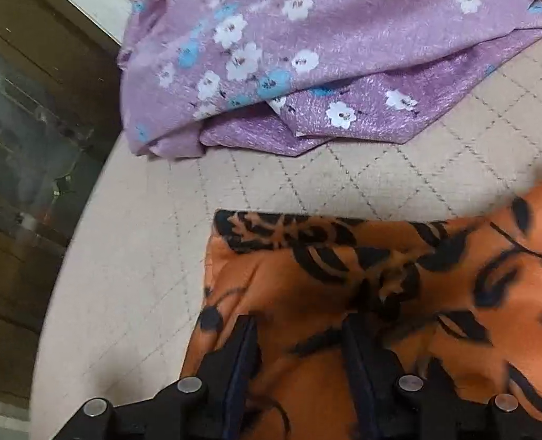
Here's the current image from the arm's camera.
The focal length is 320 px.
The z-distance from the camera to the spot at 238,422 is 2.9 in.
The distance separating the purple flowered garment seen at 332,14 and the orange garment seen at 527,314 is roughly 7.4 in.
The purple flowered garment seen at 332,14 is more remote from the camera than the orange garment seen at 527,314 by 3.5 in.
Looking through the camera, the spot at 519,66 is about 6.3 in away.
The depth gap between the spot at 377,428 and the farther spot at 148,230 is 9.2 in.
